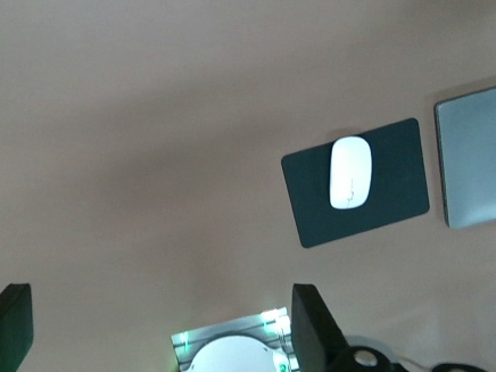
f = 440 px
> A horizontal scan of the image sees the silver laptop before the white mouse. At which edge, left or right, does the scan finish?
left
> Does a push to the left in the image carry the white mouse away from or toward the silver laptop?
away from
